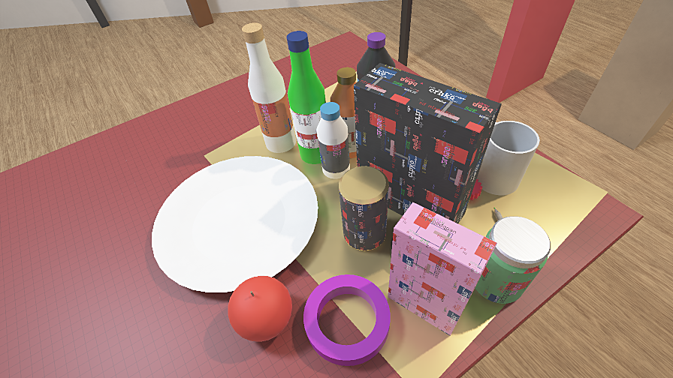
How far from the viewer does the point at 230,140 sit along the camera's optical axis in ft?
2.413

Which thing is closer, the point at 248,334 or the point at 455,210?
the point at 248,334

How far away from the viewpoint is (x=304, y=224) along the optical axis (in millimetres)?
569

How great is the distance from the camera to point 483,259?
0.340 m

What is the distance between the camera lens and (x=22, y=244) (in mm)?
606

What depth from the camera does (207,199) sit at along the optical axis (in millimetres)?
631

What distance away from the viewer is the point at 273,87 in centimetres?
59.5

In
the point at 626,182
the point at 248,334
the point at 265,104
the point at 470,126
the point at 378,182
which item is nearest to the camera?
the point at 470,126

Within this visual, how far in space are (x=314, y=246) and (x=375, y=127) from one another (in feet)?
0.670

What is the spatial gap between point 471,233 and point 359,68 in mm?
386

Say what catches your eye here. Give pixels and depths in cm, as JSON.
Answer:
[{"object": "box", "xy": [436, 265], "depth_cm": 37.0}, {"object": "bottle", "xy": [268, 93], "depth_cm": 59.8}, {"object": "jar", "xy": [513, 259], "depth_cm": 40.5}, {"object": "mug", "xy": [505, 163], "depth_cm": 54.5}]

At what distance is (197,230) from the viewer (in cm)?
59.1

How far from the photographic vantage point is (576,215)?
0.563 m

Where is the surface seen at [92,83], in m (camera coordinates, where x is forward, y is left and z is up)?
(2.325, 1.556, 0.672)

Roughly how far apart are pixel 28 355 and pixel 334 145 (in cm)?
51.1

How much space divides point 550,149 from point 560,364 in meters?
0.959

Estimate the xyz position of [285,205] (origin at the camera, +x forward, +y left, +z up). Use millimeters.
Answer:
(610, 86, -28)

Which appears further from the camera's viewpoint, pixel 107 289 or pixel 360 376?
pixel 107 289
